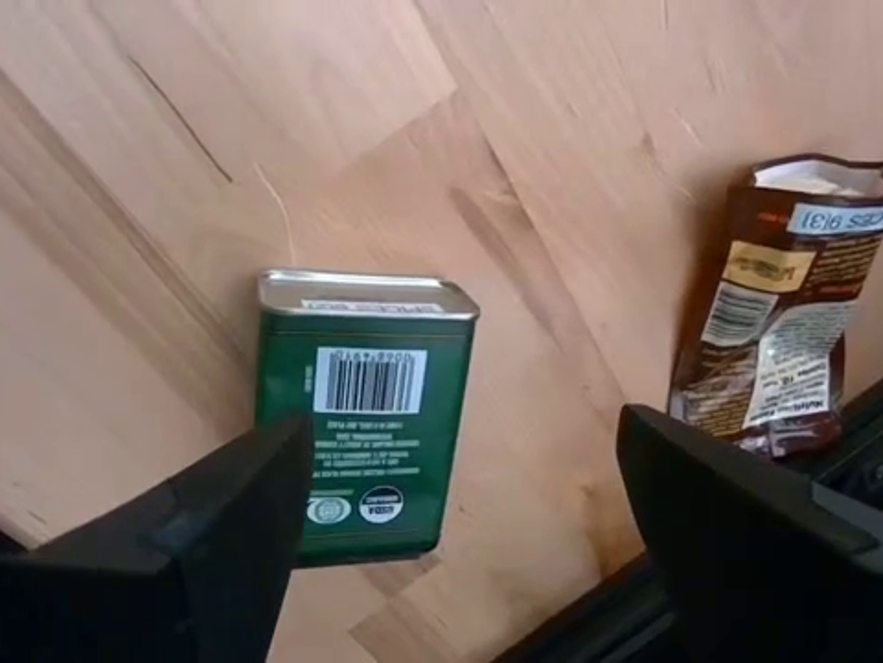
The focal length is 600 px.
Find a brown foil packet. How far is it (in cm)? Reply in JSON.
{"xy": [775, 304], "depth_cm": 19.9}
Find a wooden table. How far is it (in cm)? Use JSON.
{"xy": [111, 168], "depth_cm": 15.5}
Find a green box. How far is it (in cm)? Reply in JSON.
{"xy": [363, 437], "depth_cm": 16.2}
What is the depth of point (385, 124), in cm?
16.6
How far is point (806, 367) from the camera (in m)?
0.217
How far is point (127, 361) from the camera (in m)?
0.173
